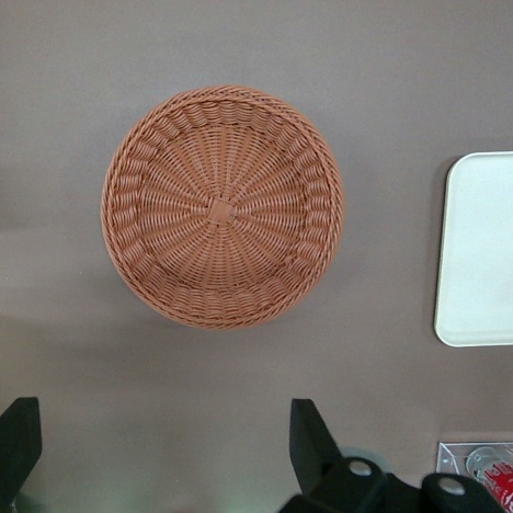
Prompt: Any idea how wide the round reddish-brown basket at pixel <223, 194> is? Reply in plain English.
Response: About 290 millimeters.

